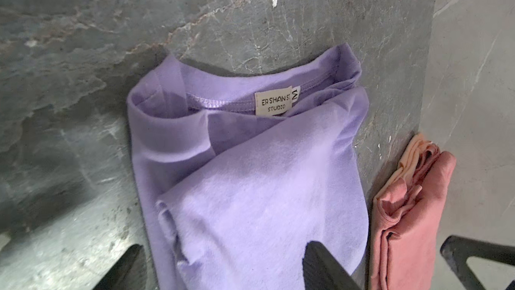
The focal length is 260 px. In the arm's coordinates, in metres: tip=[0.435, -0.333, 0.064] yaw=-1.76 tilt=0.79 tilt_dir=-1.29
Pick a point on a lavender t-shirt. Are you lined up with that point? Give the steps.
Lavender t-shirt: at (248, 185)
Where the gripper would land, going straight down: (184, 233)
Offset right in the picture ≈ 0.035 m
Offset up in the picture ≈ 0.013 m
Picture right, in the arm's axes = (cos(yaw), sin(yaw)) = (cos(-1.76), sin(-1.76)) = (-0.188, -0.982)
Picture up, in the arm's axes = (-sin(yaw), cos(yaw)) = (0.982, -0.188)
Move = offset right × picture right + offset up × picture up = 0.035 × (-0.188, -0.982) + 0.013 × (0.982, -0.188) = (0.006, -0.037) m
Goal = tip + move = (0.435, -0.333) + (0.006, -0.037) = (0.441, -0.370) m
Distance to move = √(0.006² + (-0.037)²) = 0.037 m
Lined up (within 0.02 m)? 0.037 ≥ 0.02, so no
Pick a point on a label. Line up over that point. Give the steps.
Label: at (273, 103)
Where the gripper would land, going straight down: (184, 233)
Offset right in the picture ≈ 0.085 m
Offset up in the picture ≈ 0.047 m
Picture right, in the arm's axes = (cos(yaw), sin(yaw)) = (cos(-1.76), sin(-1.76)) = (-0.188, -0.982)
Picture up, in the arm's axes = (-sin(yaw), cos(yaw)) = (0.982, -0.188)
Move = offset right × picture right + offset up × picture up = 0.085 × (-0.188, -0.982) + 0.047 × (0.982, -0.188) = (0.030, -0.092) m
Goal = tip + move = (0.435, -0.333) + (0.030, -0.092) = (0.465, -0.425) m
Distance to move = √(0.030² + (-0.092)²) = 0.097 m
Already lined up (within 0.02 m)? 0.097 ≥ 0.02, so no
